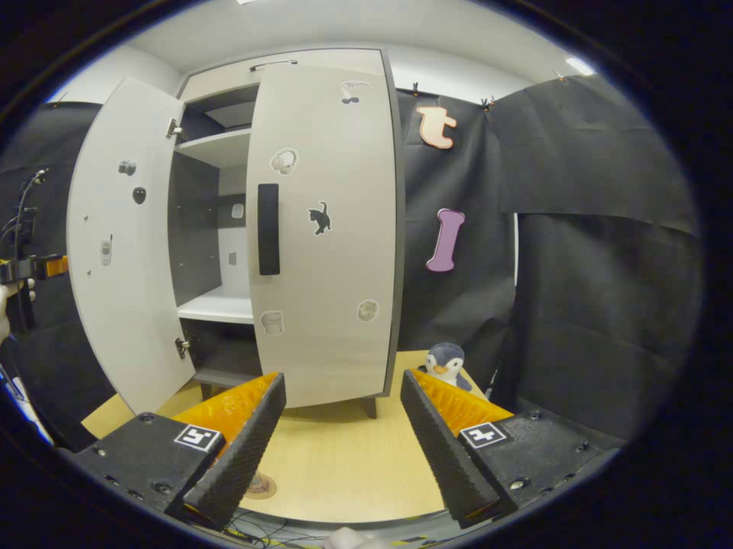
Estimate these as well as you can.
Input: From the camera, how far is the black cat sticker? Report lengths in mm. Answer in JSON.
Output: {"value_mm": 380}
